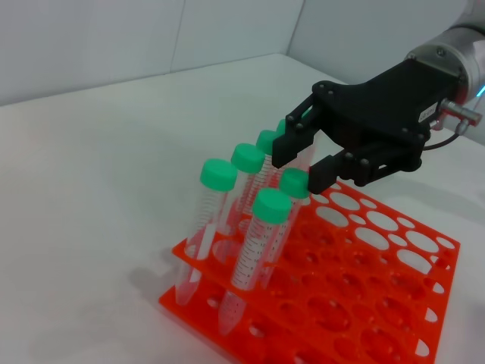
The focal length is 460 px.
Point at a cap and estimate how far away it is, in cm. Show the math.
Pixel: (295, 182)
Edges: (294, 167), (294, 198)
Apparent span = 198 - 167 = 31 px
Actual span: about 2.0 cm
Distance = focal length * actual span / apparent span = 460 * 2.0 / 31 = 29.7 cm
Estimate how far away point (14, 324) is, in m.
0.280
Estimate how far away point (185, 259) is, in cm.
29.0
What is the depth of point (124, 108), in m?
0.565
